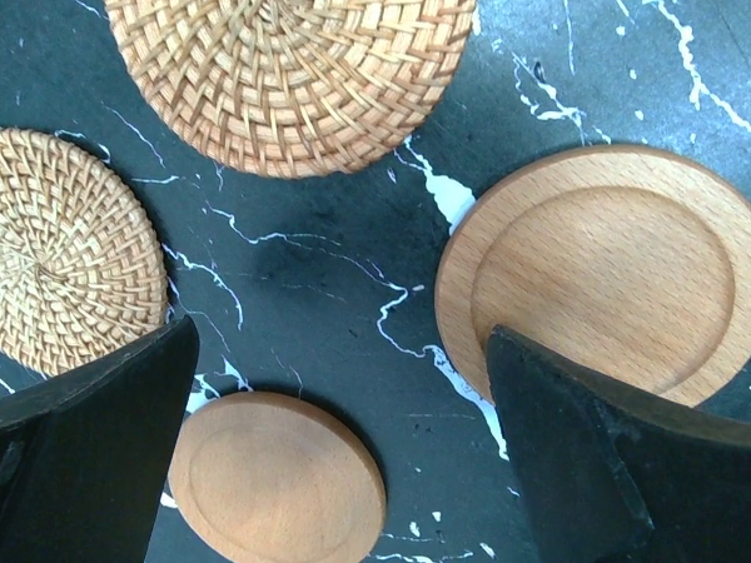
is the plain orange coaster near (611, 253) more right than the gripper fingers
Yes or no?
Yes
What is the projected distance from the fingertips to the plain orange coaster near (611, 253) along the approach direction (millimeters)?
Approximately 11 millimetres
